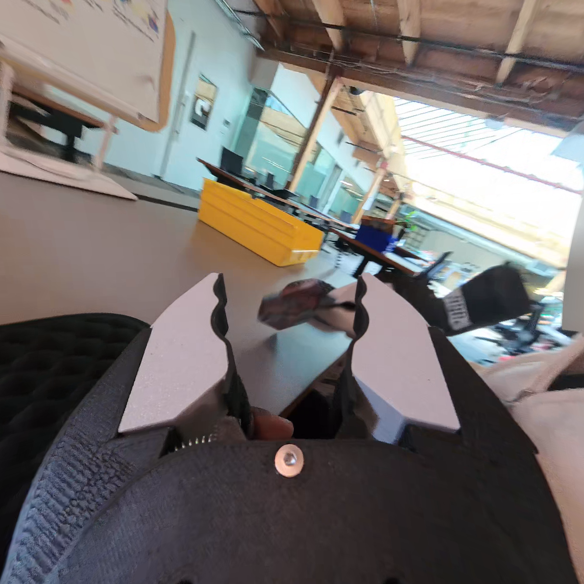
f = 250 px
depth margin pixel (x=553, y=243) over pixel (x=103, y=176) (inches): 168.3
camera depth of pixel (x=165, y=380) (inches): 2.8
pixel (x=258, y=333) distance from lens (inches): 11.6
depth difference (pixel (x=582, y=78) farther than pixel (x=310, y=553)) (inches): 108.0
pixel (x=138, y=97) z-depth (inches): 19.6
